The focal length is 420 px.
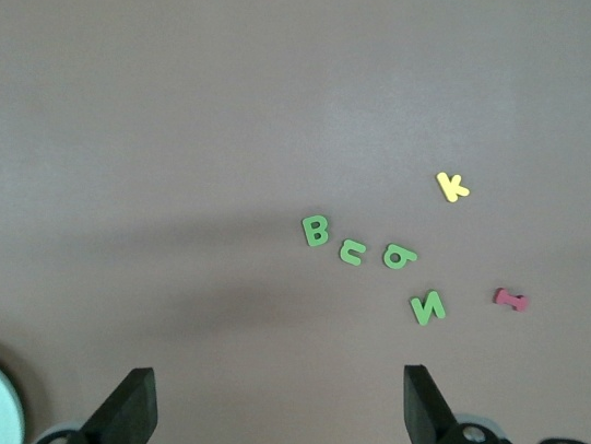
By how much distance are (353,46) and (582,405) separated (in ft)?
1.516

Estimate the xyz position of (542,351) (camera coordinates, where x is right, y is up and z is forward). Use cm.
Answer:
(27.0, -14.1, 45.1)

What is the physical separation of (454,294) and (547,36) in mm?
282

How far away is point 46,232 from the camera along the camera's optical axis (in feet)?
1.546

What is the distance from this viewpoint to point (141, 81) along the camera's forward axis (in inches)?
17.61

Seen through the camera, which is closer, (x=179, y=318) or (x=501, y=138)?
(x=501, y=138)

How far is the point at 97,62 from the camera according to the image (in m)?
0.448

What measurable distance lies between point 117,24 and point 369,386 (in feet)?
1.553

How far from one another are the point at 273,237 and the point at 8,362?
339 mm

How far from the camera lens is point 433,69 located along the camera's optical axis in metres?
0.427

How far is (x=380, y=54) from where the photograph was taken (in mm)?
429

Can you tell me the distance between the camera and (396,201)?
444mm

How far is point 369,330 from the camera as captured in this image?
0.460 meters

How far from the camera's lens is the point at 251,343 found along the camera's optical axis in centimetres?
47.0

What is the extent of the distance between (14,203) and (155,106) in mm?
192

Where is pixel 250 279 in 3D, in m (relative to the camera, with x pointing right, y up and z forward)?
(-0.048, -0.062, 0.462)

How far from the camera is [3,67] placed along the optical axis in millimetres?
455

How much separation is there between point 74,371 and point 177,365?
0.391 ft

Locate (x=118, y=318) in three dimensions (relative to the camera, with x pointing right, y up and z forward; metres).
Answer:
(-0.197, -0.108, 0.476)

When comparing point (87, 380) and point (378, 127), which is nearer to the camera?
point (378, 127)

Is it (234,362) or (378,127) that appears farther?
(234,362)
